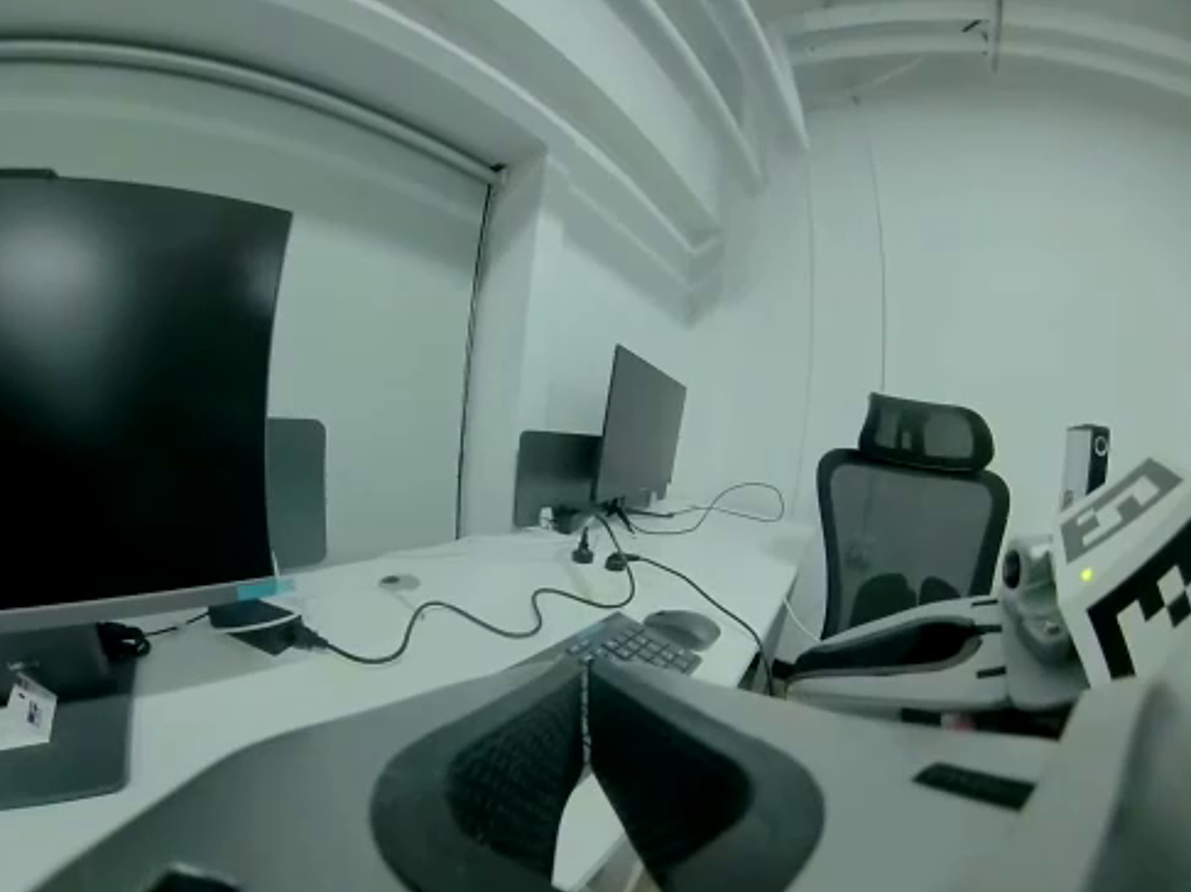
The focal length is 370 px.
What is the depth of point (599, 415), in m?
1.19
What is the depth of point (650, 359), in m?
1.39
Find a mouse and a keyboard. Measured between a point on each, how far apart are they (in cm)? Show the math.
Mouse: pixel (684, 628), depth ≈ 46.3 cm
Keyboard: pixel (613, 638), depth ≈ 42.9 cm
Offset across the image ≈ 9.9 cm
Depth offset = 46.3 - 42.9 = 3.4 cm
Straight-line distance = √(offset across the image² + depth offset²) = √(9.9² + 3.4²) = 10.5 cm
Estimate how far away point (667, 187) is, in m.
1.17
